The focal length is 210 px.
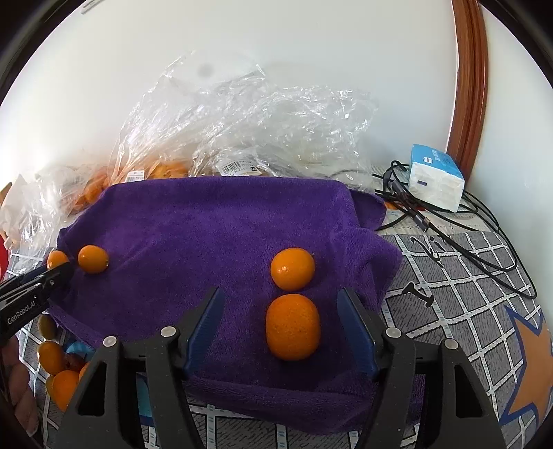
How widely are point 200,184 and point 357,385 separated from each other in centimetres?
24.1

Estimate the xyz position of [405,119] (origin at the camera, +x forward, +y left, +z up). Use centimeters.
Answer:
(31.9, -24.4, 22.7)

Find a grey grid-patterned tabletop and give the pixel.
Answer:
(466,296)

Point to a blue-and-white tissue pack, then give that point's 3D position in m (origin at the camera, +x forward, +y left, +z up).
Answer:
[435, 176], at (0.231, -0.216, 0.082)

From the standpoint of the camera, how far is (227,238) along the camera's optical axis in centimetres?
20.1

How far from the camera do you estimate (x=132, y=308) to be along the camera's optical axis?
138 mm

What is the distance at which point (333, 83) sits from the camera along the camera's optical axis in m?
0.29

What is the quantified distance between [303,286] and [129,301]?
0.15 meters

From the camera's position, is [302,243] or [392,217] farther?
[392,217]

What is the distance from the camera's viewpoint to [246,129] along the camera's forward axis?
27.9cm

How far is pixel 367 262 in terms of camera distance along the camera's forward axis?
0.435 ft

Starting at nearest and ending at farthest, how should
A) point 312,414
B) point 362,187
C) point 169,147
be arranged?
point 312,414 < point 362,187 < point 169,147

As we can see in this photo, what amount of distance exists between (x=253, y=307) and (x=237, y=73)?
13.56 inches

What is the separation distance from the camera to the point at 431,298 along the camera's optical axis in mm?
135

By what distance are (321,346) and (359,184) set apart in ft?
0.70

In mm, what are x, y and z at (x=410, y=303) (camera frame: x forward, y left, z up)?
(138, -102, -53)

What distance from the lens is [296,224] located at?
0.705ft

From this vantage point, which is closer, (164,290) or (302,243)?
(164,290)

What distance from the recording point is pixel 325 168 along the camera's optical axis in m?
0.29
